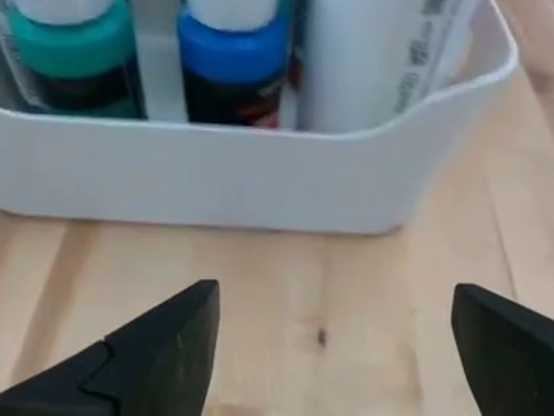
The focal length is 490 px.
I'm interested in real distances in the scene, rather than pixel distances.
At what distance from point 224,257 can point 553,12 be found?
0.955ft

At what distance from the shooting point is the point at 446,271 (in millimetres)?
190

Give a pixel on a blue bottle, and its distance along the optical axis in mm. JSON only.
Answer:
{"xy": [231, 36], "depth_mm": 143}

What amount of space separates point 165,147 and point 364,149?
6.3cm

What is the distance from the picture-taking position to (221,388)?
6.17 inches

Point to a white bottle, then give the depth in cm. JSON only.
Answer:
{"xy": [389, 21], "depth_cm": 13.0}

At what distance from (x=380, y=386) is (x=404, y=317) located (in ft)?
0.093

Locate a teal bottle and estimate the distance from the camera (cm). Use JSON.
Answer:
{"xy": [68, 36], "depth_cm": 14.0}

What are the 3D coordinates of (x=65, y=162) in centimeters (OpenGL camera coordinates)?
(-7.0, 1.5, -16.5)

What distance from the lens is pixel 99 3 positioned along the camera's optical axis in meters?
0.140

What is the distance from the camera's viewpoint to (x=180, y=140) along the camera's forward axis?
0.508 ft

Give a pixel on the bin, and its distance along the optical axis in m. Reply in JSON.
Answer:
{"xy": [231, 171], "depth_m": 0.166}

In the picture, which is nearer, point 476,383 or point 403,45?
point 476,383

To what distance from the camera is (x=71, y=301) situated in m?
0.172

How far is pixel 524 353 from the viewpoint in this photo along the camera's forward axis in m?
0.077

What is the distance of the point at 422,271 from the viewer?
7.47 inches

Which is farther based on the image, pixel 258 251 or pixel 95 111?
pixel 258 251

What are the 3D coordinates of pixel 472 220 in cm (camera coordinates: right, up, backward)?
(8.4, -0.5, -20.8)

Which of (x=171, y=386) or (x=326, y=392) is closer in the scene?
(x=171, y=386)

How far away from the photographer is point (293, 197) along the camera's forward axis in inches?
6.96

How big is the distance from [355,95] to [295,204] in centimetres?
4.8
